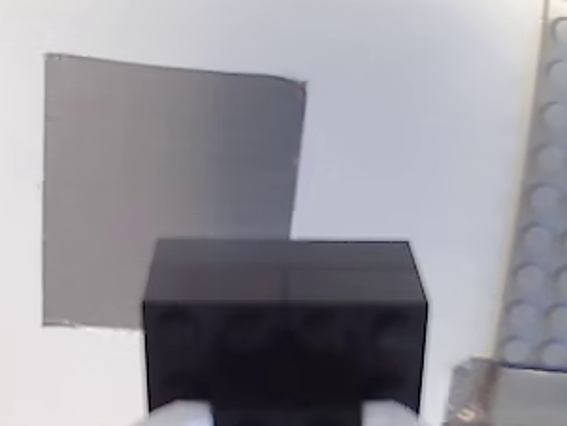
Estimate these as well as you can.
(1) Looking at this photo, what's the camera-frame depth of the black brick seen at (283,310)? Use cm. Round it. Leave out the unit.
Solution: 12
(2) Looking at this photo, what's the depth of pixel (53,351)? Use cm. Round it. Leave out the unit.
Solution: 22
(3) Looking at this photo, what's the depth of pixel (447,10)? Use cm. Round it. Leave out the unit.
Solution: 18
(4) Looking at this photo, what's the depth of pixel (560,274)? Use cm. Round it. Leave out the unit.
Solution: 20
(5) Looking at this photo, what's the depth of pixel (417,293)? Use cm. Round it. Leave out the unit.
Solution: 12
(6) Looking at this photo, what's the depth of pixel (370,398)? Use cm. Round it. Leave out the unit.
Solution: 12
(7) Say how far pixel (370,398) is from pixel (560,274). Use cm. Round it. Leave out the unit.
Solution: 9
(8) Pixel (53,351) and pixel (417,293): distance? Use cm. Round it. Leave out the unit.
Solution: 12
